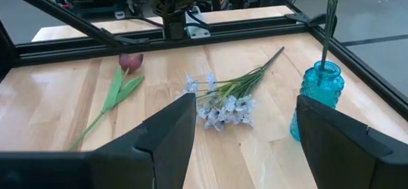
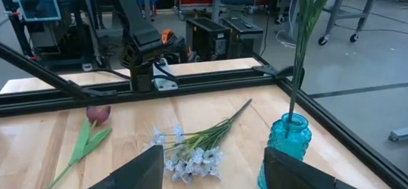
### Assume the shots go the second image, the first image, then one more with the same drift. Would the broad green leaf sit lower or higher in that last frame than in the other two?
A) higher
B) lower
A

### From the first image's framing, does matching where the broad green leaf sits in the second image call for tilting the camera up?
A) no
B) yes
B

